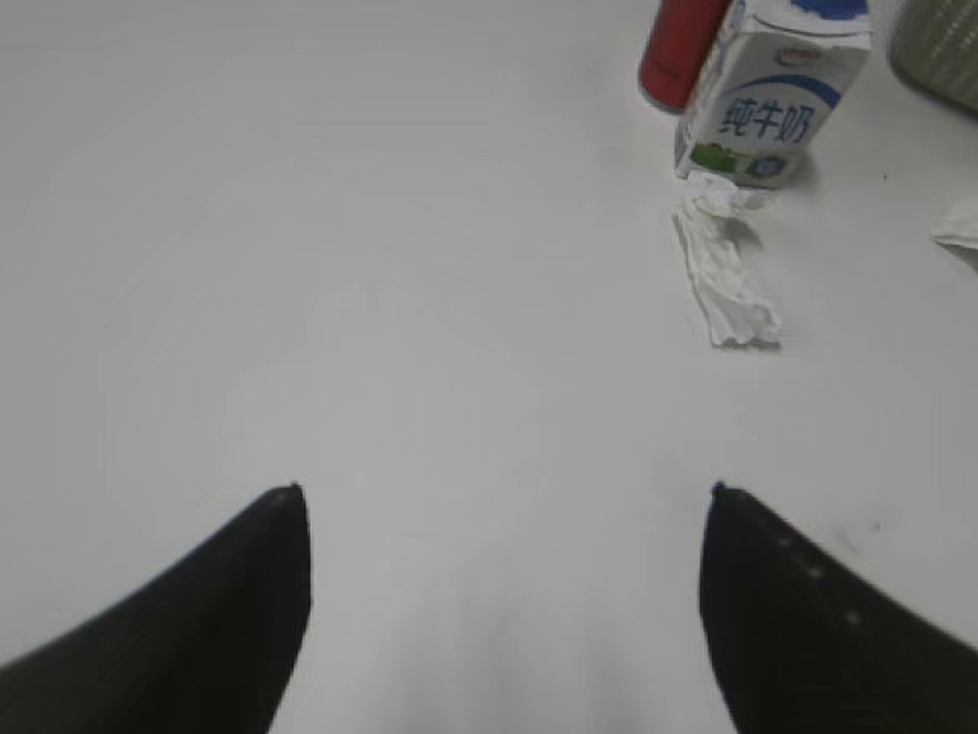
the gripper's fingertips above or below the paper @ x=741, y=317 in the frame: below
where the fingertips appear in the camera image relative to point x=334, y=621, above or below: above
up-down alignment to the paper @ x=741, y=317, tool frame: down by 0.054 m
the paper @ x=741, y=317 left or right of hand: right
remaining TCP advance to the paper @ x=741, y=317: 0.264 m
